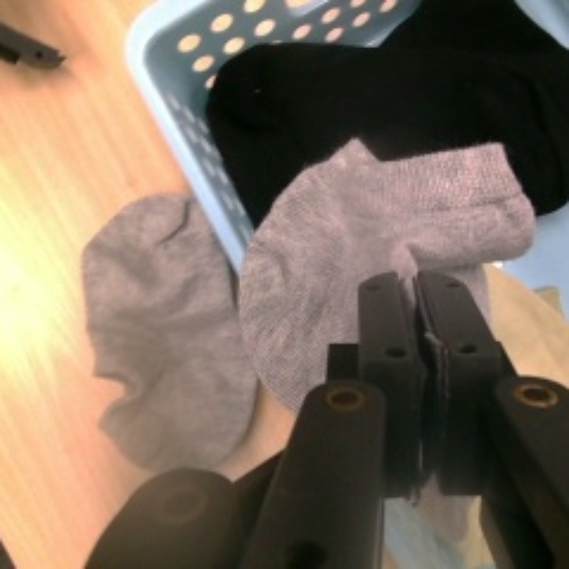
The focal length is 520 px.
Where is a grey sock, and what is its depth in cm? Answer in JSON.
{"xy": [368, 219], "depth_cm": 13.8}
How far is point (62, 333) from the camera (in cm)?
26.6
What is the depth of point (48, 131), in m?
0.271
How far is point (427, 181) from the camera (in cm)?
13.8
